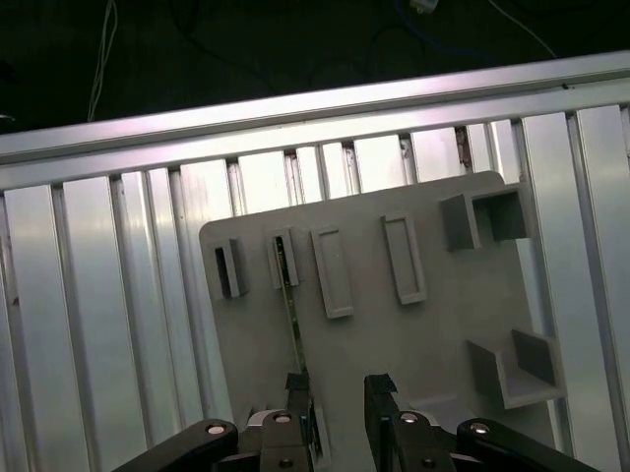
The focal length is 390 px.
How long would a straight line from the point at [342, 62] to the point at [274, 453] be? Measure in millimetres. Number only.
1142
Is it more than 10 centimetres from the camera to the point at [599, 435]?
yes
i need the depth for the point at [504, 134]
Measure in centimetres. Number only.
27
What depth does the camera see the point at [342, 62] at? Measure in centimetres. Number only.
109
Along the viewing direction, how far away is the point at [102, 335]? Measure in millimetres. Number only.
260
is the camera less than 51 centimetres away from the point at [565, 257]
yes
